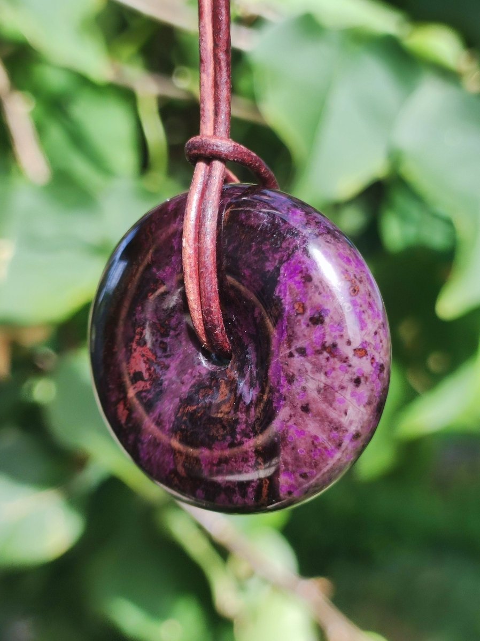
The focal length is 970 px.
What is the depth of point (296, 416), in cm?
12.8
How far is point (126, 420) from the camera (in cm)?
13.4
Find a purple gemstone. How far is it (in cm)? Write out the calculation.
Location: (272, 361)
Endpoints: (239, 185), (247, 510)
Apparent size = √((247 - 239)² + (510 - 185)²) = 325 px
Real size ≈ 4.4 cm
Depth = focal length · real size / apparent size = 970 · 4.4 / 325 = 13.1 cm
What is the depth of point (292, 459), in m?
0.129
